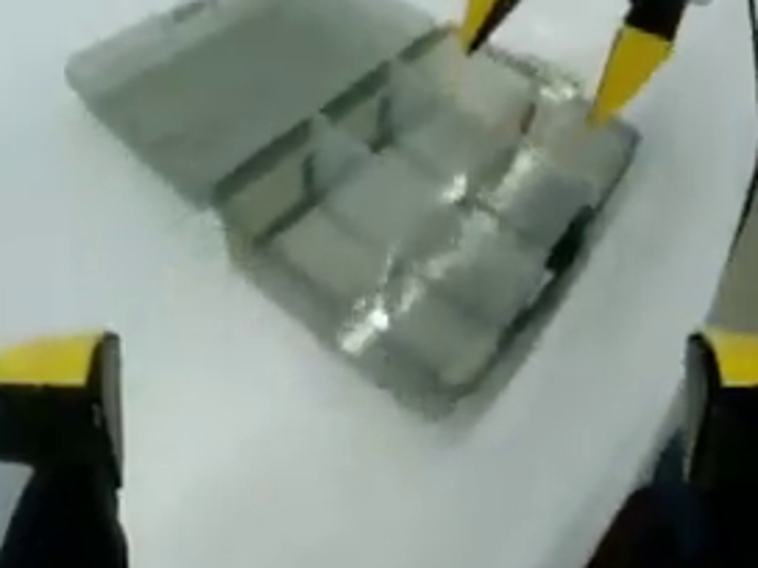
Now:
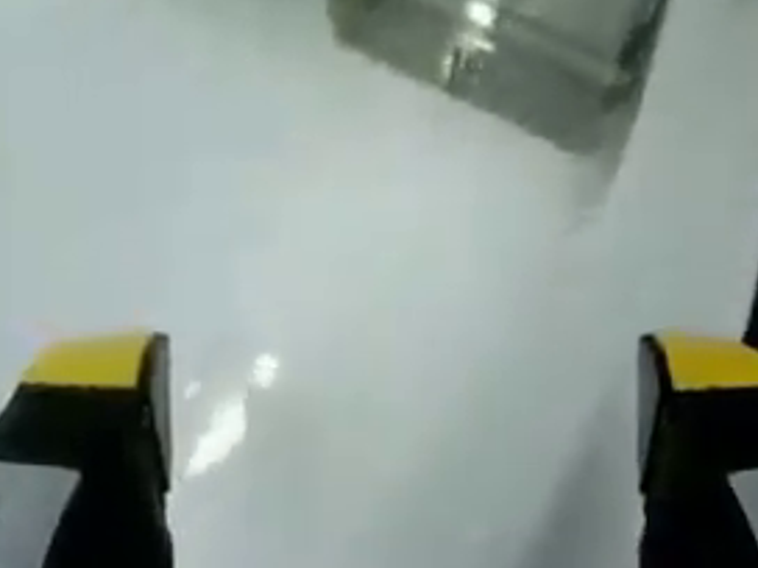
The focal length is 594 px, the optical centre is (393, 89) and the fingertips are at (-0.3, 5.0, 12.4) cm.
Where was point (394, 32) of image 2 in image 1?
[273, 281]
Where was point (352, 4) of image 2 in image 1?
[242, 243]
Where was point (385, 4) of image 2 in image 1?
[262, 258]
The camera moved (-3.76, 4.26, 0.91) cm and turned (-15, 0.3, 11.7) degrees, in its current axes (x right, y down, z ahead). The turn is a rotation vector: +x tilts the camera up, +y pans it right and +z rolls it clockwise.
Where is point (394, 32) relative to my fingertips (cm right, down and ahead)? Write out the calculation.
Same point in image 1: (273, 281)
Lens distortion: too large to triangulate
Depth by eye ~ 21.1 cm
Right of the camera = (x - centre x) * depth / focal length = (394 - 393) * 21.1 / 594 = 0.0 cm
Down from the camera = (y - centre y) * depth / focal length = (32 - 89) * 21.1 / 594 = -2.0 cm
Offset = (right, down, depth) - fingertips = (0.0, -2.0, 21.1) - (-0.3, 5.0, 12.4) = (0.3, -7.0, 8.7) cm
Between the fingers? no
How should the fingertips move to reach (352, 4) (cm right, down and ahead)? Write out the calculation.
Same point in image 1: (242, 243)
Lens distortion: too large to triangulate
Depth by eye ~ 20.9 cm
Right of the camera = (x - centre x) * depth / focal length = (352 - 393) * 20.9 / 594 = -1.4 cm
Down from the camera = (y - centre y) * depth / focal length = (4 - 89) * 20.9 / 594 = -3.0 cm
Offset = (right, down, depth) - fingertips = (-1.4, -3.0, 20.9) - (-0.3, 5.0, 12.4) = (-1.1, -8.0, 8.5) cm
Between the fingers? no
